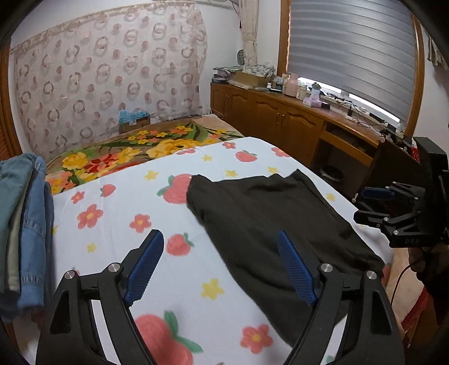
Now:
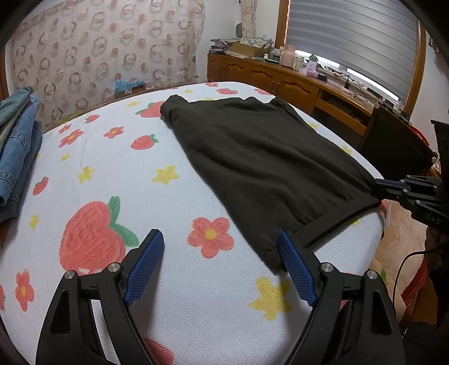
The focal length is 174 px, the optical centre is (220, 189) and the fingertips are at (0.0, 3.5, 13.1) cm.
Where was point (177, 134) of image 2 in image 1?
[211, 235]
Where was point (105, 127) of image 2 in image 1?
[128, 210]
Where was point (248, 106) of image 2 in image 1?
[273, 187]
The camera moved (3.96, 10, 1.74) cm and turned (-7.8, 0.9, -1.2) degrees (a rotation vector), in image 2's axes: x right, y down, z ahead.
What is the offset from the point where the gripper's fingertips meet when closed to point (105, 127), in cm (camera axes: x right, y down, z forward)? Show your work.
Same point in image 1: (128, 210)
Lens distortion: too large to triangulate
Depth ≈ 22.7 cm
Right of the camera ≈ -18.8 cm
Down from the camera ≈ -10.2 cm
From the fingertips = (right, down, depth) - fingertips = (-18.8, -10.2, 22.7) - (0.0, 3.5, 13.1) = (-18.8, -13.7, 9.6) cm
If I closed now, would that point be between the fingertips? no
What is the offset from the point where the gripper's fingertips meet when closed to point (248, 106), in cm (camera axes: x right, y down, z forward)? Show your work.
Same point in image 1: (273, 187)
Lens distortion: too large to triangulate
Depth ≈ 25.6 cm
Right of the camera ≈ 4.6 cm
Down from the camera ≈ -13.4 cm
From the fingertips = (right, down, depth) - fingertips = (4.6, -13.4, 25.6) - (0.0, 3.5, 13.1) = (4.6, -16.9, 12.5) cm
If I closed now, would that point be between the fingertips? no
